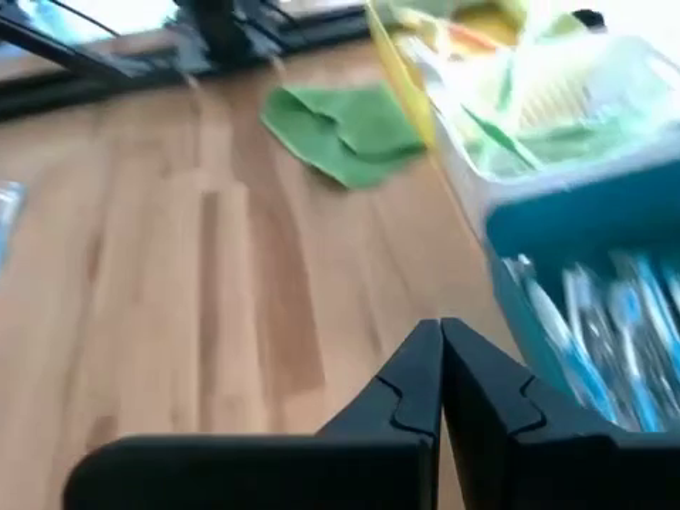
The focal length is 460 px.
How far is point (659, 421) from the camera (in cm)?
27.0
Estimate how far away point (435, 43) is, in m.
0.546
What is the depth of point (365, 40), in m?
0.597
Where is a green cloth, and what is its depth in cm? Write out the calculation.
Position in the image: (341, 127)
Opposite edges: (279, 139), (417, 134)
Span in the image = √((417 − 279)² + (139 − 134)²) = 138 px
True span ≈ 14.6 cm
Depth = focal length × true span ÷ span in the image = 460 × 14.6 ÷ 138 = 48.7 cm
